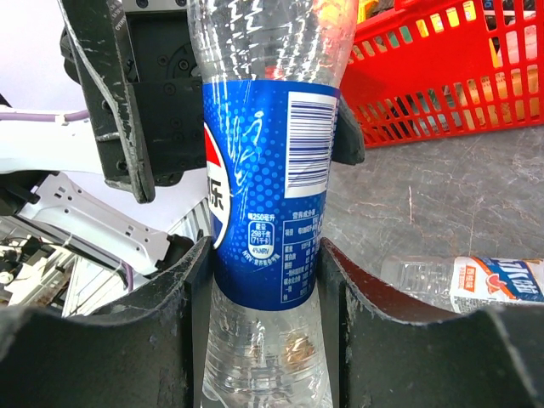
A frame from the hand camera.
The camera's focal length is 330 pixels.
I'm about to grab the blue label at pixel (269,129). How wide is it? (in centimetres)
Somewhere near 4 cm.
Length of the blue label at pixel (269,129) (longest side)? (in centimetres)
Roughly 8 cm at its longest.
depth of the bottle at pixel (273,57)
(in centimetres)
It's about 10 cm away.
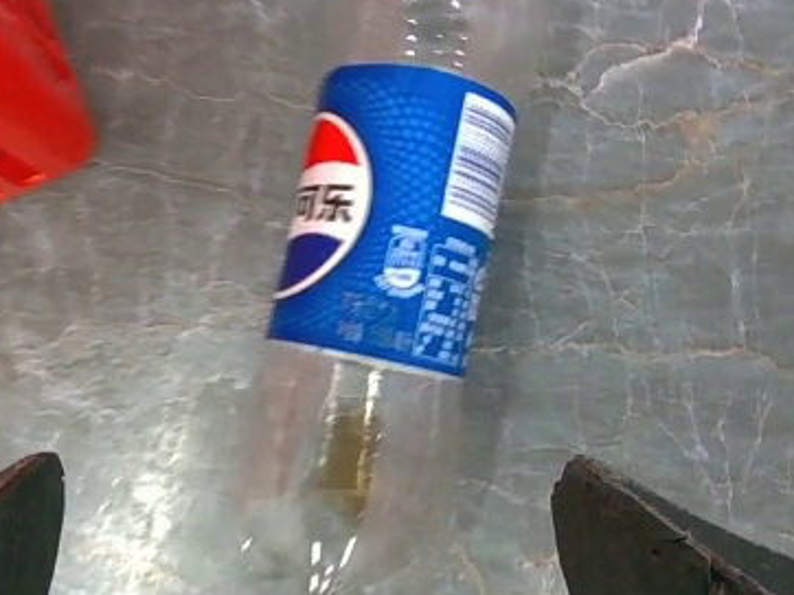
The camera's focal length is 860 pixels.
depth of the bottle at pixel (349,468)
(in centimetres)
It's about 23 cm away.
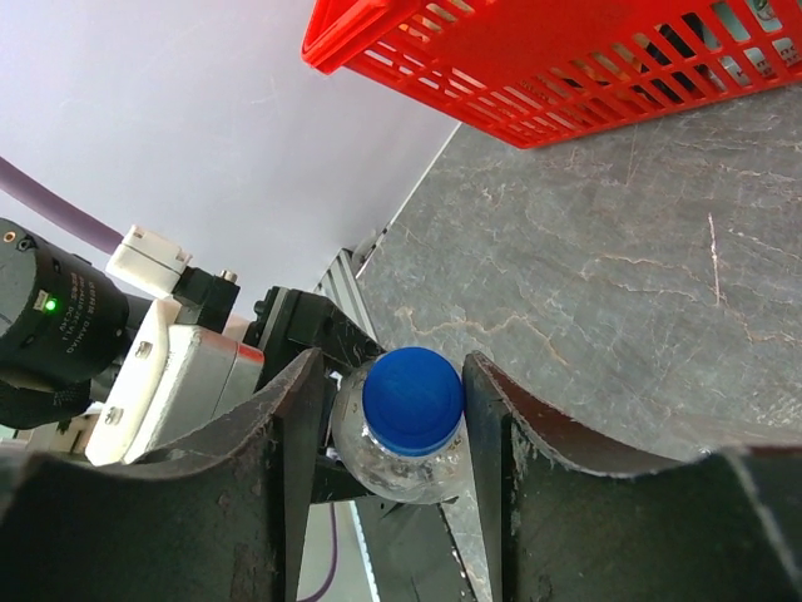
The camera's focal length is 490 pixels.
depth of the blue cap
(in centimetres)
It's about 14 cm away.
